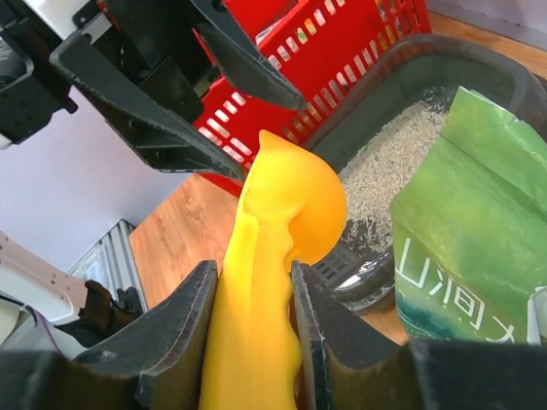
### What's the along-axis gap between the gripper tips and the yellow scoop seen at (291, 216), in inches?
1 inch.

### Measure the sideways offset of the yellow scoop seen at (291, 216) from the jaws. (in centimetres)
Right: 2 centimetres.

